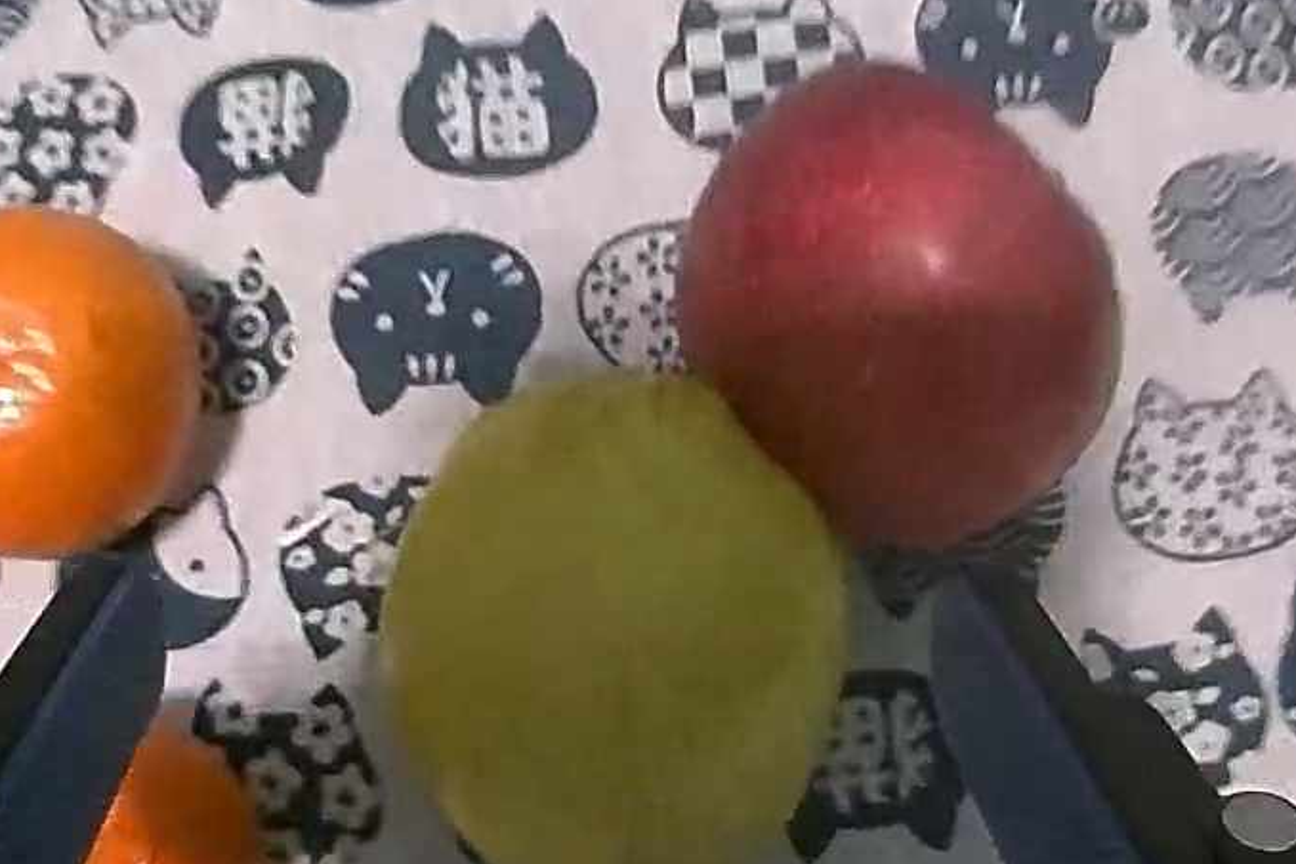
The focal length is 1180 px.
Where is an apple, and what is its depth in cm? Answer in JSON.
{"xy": [894, 290], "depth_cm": 15.0}
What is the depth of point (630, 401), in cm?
16.0
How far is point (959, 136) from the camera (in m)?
0.154
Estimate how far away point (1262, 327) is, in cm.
19.7
